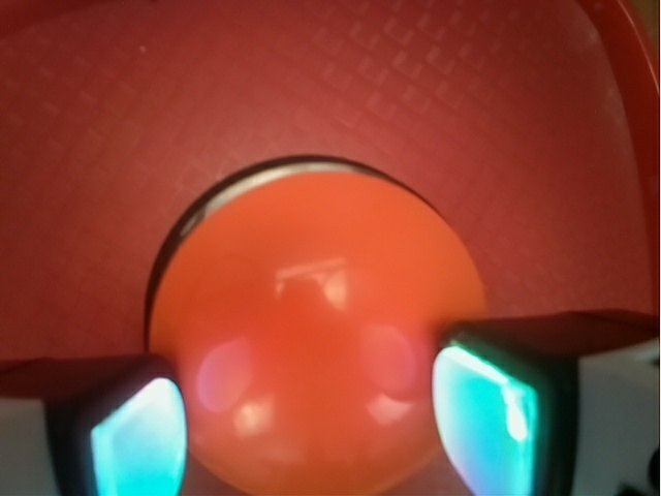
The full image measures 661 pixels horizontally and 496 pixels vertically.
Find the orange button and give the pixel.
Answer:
(315, 330)

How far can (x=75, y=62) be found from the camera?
9.1 cm

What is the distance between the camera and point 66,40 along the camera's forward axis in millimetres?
90

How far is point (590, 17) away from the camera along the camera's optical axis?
11.1 cm

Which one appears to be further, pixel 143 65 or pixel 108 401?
pixel 143 65

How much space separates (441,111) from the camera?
4.20 inches

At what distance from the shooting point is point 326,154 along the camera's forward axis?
10.2cm

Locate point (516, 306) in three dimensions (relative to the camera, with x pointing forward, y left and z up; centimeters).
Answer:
(11.2, -6.8, -1.8)

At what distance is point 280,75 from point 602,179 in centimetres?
11.9

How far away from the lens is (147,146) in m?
0.095

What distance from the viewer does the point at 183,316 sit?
7.2 centimetres

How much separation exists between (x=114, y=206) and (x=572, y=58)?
16.2 cm

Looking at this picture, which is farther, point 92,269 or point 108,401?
point 92,269

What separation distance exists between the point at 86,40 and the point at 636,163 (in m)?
0.190

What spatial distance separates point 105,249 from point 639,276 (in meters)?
0.185

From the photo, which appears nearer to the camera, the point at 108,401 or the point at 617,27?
the point at 108,401

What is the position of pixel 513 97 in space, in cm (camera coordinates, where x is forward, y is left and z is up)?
(11.0, -6.7, 5.2)

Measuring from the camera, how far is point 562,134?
0.370 ft
